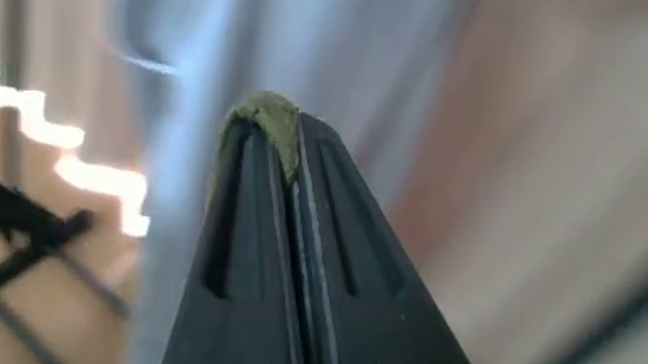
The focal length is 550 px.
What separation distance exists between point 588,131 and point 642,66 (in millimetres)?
87

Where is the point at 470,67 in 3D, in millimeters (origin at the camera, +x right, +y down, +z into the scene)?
(172, -137, 670)

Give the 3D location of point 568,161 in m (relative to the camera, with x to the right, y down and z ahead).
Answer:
(0.281, -0.025, 0.678)

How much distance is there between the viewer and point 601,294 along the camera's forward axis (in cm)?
72.5

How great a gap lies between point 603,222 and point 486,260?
155 mm

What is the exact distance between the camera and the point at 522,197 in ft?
2.363

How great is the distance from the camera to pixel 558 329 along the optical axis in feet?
2.545

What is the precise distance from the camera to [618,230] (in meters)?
0.686

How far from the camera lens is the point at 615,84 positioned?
24.38 inches

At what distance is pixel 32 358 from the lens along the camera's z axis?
0.894 metres

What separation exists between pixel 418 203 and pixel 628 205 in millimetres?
242

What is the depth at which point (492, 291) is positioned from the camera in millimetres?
800

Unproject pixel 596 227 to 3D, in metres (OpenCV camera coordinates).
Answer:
(0.319, 0.052, 0.698)

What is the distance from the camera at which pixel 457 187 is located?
750mm

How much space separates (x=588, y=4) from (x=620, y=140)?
0.156 metres

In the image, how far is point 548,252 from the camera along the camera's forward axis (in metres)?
0.739

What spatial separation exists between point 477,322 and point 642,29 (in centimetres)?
44.7

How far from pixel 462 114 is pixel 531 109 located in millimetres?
77
